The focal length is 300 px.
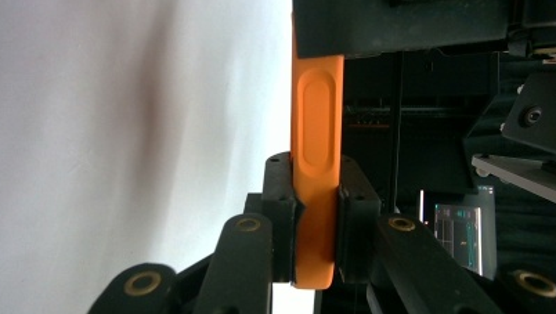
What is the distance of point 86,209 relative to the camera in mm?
109

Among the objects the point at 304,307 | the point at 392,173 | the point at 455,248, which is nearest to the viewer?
the point at 304,307

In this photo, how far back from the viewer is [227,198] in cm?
19.9

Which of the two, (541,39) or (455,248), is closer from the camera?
(541,39)

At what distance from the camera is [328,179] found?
0.081m

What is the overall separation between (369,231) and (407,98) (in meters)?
1.805

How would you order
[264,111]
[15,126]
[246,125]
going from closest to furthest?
[15,126]
[246,125]
[264,111]

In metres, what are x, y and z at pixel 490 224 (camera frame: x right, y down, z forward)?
(1.121, 0.358, 1.550)

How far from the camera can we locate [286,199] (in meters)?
0.078

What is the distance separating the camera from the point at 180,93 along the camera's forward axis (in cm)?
15.3

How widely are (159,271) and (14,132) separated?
0.068 m

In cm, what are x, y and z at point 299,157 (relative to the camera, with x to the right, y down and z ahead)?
(0.6, 0.0, 7.9)

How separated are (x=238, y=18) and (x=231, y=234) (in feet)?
0.574

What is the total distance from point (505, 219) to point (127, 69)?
2.501 m

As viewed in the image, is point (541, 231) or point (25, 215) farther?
point (541, 231)

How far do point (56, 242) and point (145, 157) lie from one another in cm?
4.7

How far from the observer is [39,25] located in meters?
0.093

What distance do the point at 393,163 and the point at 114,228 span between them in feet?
3.823

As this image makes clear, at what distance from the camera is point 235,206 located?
8.20 inches

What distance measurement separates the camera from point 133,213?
128mm

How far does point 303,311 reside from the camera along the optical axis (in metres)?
0.377

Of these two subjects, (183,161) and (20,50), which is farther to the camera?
(183,161)

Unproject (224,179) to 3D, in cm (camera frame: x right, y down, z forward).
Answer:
(-3.4, 1.4, 19.4)
